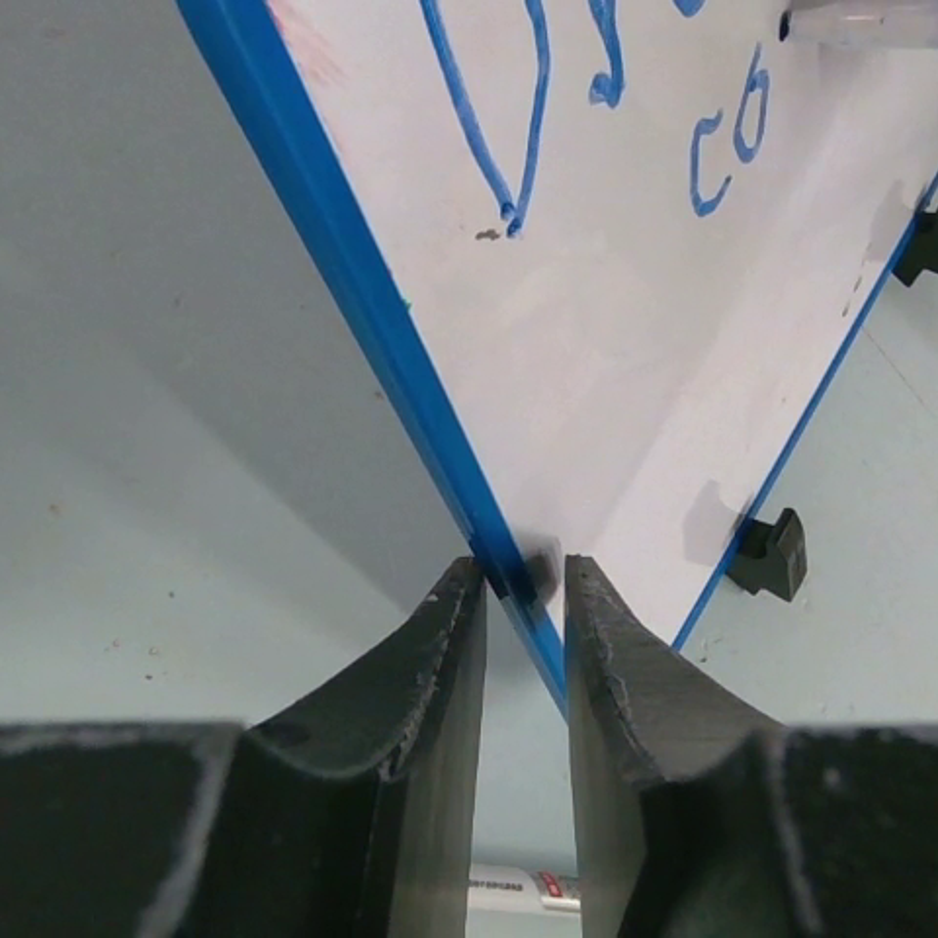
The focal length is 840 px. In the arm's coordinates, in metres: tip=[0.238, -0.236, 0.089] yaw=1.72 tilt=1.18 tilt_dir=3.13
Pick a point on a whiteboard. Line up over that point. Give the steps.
Whiteboard: pixel (604, 190)
Where the gripper would land: (524, 577)
Error right in the picture ≈ -0.003 m
Error up in the picture ≈ 0.052 m
Picture right, in the arm's axes = (cos(yaw), sin(yaw)) = (cos(1.72), sin(1.72)) = (-0.149, 0.989)
Picture up, in the arm's axes = (-sin(yaw), cos(yaw)) = (-0.989, -0.149)
Move = error right · picture right + error up · picture up = -0.003 · (-0.149, 0.989) + 0.052 · (-0.989, -0.149) = (-0.051, -0.011) m
Goal = tip + move = (0.238, -0.236) + (-0.051, -0.011) = (0.187, -0.247) m
Distance to move = √((-0.051)² + (-0.011)²) = 0.052 m
Lined up before the move (within 0.02 m)? 0.052 ≥ 0.02, so no
